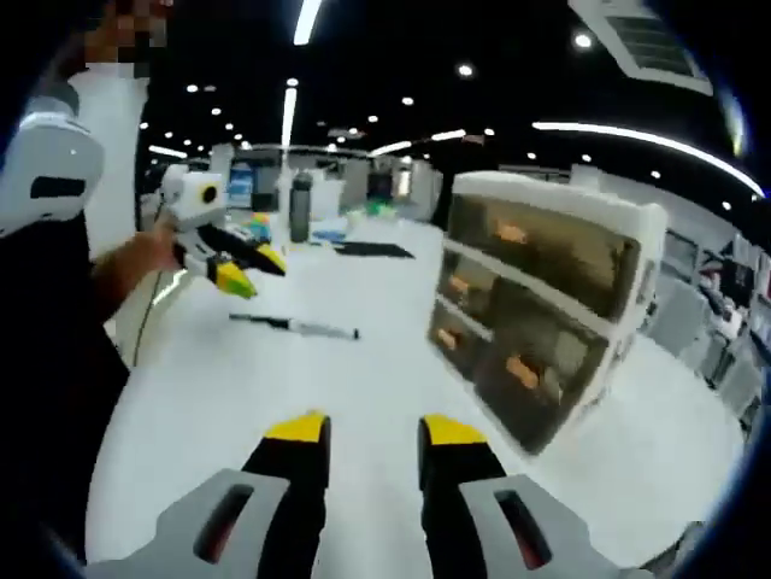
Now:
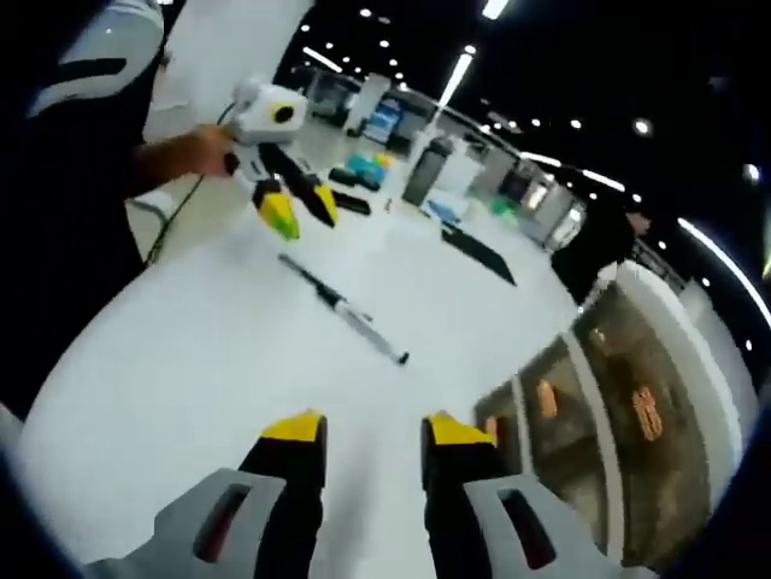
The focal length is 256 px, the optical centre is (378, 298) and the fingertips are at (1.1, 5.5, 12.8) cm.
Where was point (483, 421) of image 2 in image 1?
[438, 338]
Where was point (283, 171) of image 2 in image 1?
[225, 244]
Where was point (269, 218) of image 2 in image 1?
[227, 287]
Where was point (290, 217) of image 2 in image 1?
[245, 279]
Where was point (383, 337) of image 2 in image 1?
[333, 327]
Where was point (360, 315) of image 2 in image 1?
[309, 323]
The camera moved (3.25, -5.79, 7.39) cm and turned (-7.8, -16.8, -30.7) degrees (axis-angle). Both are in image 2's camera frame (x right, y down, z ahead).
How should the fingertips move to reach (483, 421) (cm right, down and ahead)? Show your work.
In image 1: (438, 338)
Lens distortion: too large to triangulate
Depth ~ 22.7 cm
Right of the camera ~ 10.9 cm
Down from the camera ~ 12.7 cm
From the fingertips = (right, down, depth) - fingertips = (10.9, 12.7, 22.7) - (1.1, 5.5, 12.8) = (9.8, 7.2, 9.9) cm
If I closed now, would that point be between the fingertips? no
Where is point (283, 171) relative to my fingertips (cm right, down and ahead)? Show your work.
In image 1: (225, 244)
Lens distortion: too large to triangulate
Depth ~ 25.6 cm
Right of the camera ~ -11.0 cm
Down from the camera ~ -14.7 cm
From the fingertips = (right, down, depth) - fingertips = (-11.0, -14.7, 25.6) - (1.1, 5.5, 12.8) = (-12.1, -20.2, 12.8) cm
If I closed now, would that point be between the fingertips? no
